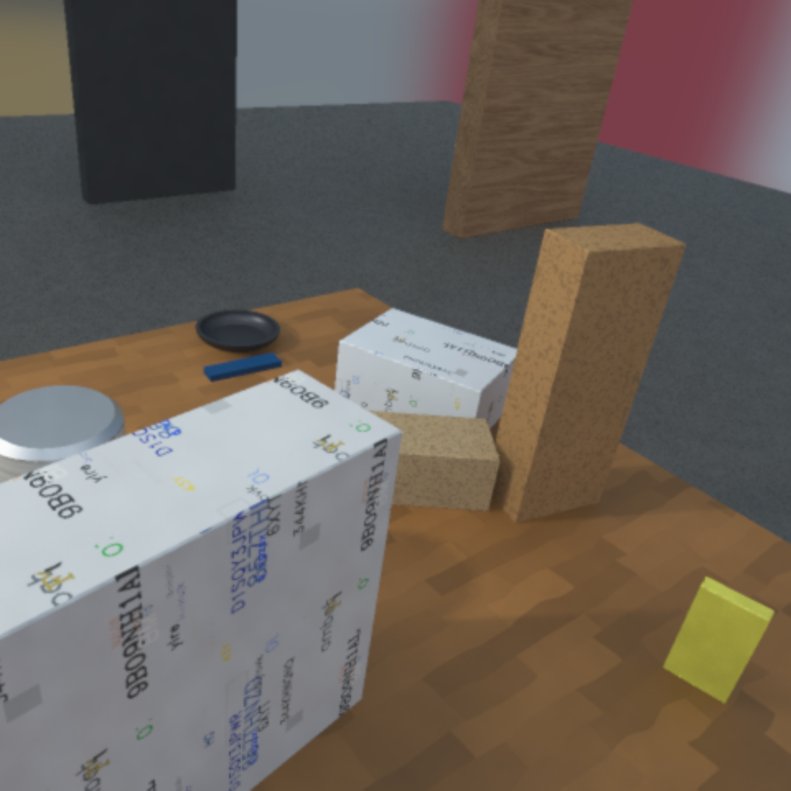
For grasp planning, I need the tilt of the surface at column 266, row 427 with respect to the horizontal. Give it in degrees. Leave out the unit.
0
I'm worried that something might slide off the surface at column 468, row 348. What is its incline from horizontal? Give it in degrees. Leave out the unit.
0
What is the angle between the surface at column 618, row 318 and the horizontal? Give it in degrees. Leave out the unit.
90
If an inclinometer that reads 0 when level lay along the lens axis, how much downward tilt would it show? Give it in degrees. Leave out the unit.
30
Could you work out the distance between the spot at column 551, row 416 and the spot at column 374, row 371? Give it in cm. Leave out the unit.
17.1
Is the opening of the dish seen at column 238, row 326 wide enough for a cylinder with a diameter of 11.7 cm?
Nope
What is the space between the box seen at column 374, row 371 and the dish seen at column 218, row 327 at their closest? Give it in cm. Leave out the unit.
9.4
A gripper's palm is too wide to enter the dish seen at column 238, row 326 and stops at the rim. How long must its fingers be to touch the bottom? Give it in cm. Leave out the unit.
1.1
